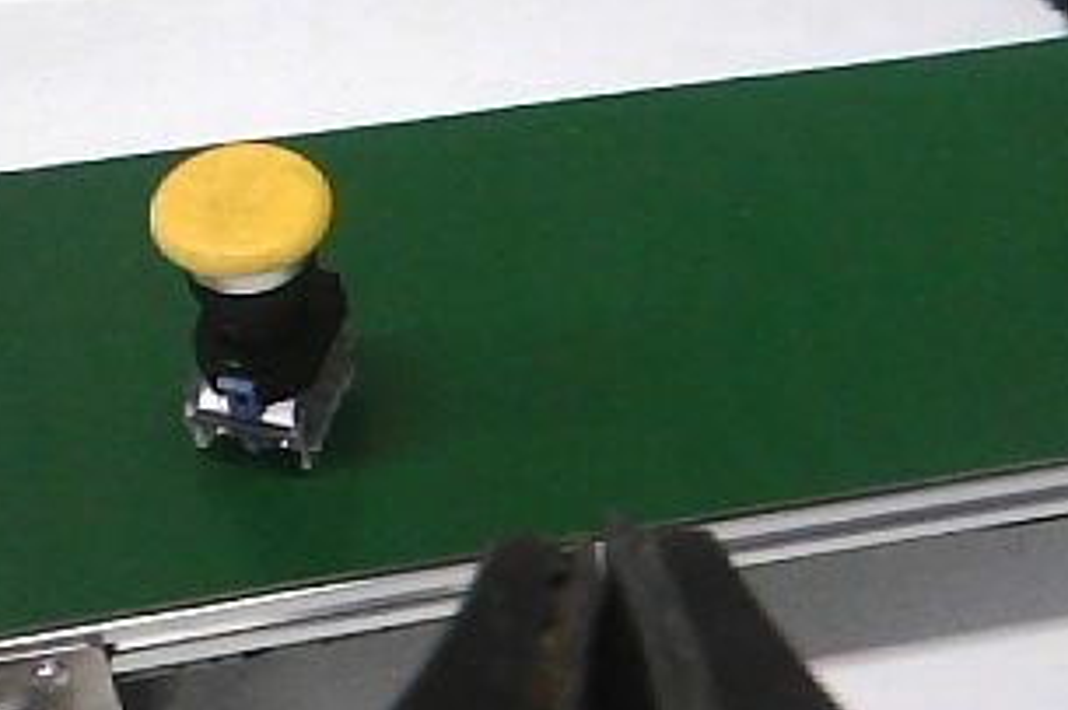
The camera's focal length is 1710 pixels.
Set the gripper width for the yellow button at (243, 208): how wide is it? 3.7 centimeters.
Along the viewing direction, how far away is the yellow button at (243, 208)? 35.8 centimeters.
